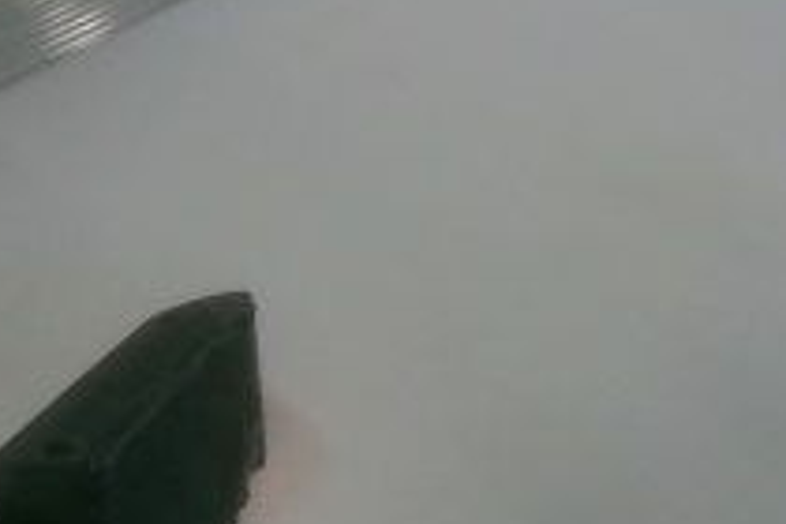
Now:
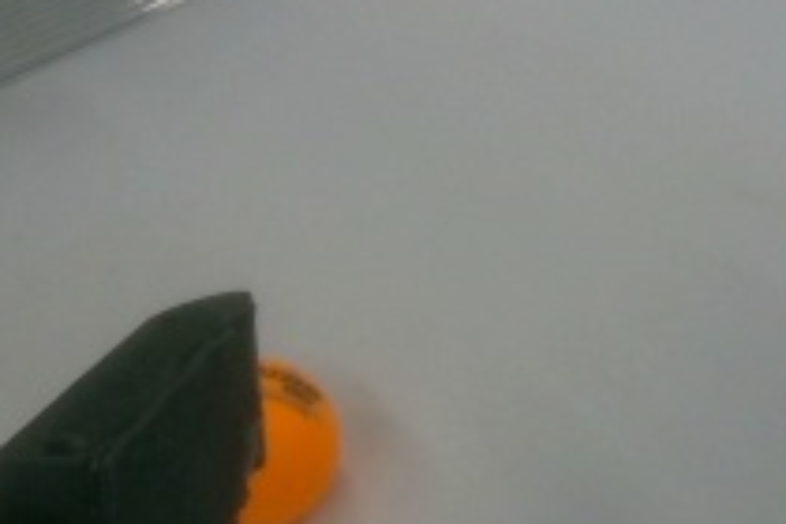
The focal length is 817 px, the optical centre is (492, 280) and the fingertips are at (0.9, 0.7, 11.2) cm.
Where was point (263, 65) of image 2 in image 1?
[166, 101]
